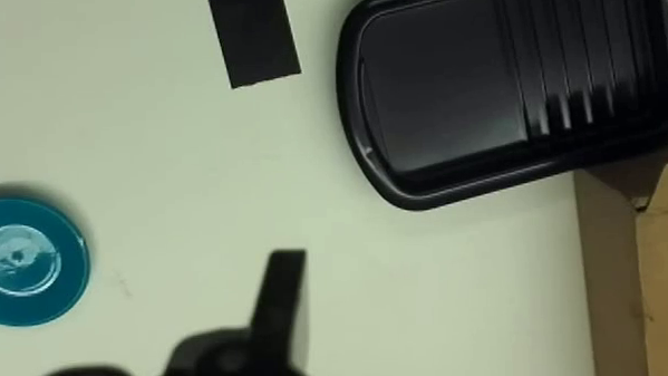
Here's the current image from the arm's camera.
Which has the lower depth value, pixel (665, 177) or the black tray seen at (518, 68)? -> pixel (665, 177)
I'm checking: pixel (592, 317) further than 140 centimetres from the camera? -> No
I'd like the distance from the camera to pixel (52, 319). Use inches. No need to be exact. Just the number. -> 23
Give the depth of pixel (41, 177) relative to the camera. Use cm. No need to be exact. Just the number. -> 58
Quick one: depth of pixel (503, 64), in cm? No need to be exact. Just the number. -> 57
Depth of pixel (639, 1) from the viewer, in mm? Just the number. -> 567
